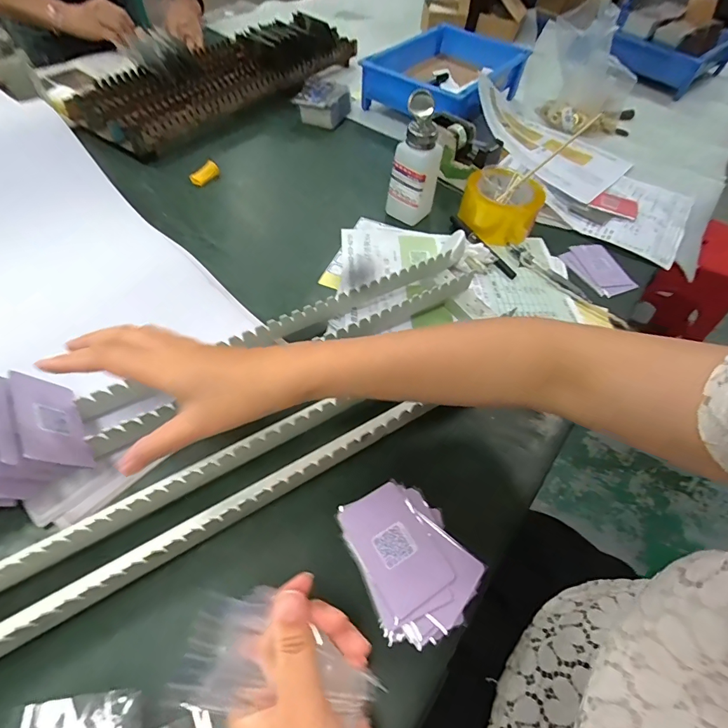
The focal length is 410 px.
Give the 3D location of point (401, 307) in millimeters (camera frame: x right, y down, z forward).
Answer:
(42, -62, 453)

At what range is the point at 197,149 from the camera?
68.7 centimetres

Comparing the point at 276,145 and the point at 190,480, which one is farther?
the point at 276,145

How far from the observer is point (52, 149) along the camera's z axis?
46.7 cm

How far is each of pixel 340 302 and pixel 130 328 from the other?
216mm

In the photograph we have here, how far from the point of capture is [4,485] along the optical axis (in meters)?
0.286

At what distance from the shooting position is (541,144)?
0.742m

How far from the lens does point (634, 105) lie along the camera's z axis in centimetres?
84.0

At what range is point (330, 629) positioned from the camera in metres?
0.229

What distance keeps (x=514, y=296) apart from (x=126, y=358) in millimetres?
443

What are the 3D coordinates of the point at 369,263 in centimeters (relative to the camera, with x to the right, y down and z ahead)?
(0.7, -13.3, 54.4)

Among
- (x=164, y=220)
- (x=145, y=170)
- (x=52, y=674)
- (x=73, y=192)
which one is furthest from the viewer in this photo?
(x=145, y=170)

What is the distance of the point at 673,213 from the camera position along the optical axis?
26.08 inches

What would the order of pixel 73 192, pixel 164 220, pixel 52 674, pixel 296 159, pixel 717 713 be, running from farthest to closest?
pixel 296 159 > pixel 164 220 > pixel 73 192 > pixel 52 674 > pixel 717 713

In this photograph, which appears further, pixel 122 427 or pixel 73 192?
pixel 73 192

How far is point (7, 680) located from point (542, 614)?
17.30 inches

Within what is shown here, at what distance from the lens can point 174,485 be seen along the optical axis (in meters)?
0.319

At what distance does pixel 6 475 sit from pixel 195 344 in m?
0.158

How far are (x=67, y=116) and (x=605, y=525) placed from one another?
4.848 ft

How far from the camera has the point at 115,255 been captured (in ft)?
1.490

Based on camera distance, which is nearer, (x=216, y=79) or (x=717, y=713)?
(x=717, y=713)

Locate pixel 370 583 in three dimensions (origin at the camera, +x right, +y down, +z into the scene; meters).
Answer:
(0.005, 0.162, 0.304)

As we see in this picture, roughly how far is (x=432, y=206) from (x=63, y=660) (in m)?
0.627
